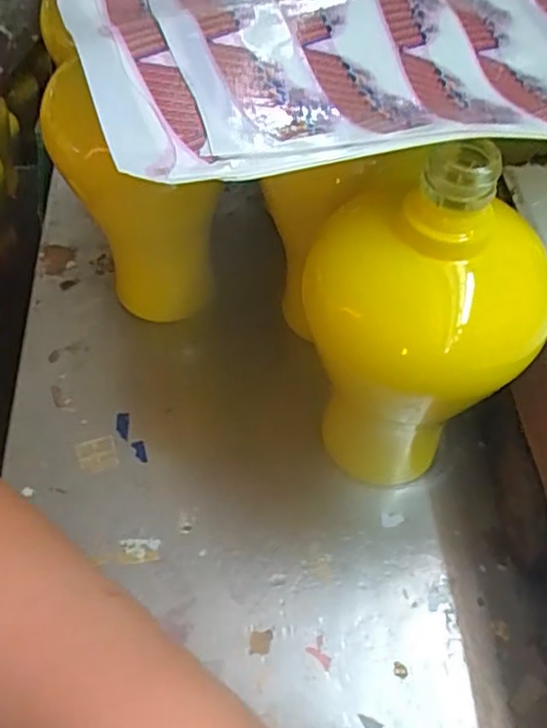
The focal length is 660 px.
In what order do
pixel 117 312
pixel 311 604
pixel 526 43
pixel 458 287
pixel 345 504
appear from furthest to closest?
1. pixel 117 312
2. pixel 345 504
3. pixel 311 604
4. pixel 526 43
5. pixel 458 287

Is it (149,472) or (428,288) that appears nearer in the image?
(428,288)

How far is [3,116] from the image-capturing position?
2.734 feet

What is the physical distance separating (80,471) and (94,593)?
0.537 feet

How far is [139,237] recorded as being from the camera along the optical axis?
0.418m

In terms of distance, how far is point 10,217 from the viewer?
2.692 ft

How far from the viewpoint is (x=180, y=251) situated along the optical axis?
17.04 inches

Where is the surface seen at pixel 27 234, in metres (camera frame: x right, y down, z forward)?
(-0.315, -0.166, 0.843)

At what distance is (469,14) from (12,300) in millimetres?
730

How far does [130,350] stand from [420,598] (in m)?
0.240

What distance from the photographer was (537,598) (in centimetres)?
35.1

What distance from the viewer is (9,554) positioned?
0.815 feet

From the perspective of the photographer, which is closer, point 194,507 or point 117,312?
point 194,507

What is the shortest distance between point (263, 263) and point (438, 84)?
0.820 ft

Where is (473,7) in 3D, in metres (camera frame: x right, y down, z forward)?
(0.097, -0.173, 0.319)

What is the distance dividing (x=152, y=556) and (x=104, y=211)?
20.3cm

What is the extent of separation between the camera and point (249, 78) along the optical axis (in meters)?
0.259

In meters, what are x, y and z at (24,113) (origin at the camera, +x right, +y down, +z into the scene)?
(-0.418, -0.420, 1.098)

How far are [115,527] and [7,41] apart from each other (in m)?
0.613

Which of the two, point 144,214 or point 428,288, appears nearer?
point 428,288

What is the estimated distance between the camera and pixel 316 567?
0.360m

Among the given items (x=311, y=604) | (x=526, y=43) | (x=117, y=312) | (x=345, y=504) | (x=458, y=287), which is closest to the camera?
(x=458, y=287)

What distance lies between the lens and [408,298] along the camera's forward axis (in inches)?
10.63
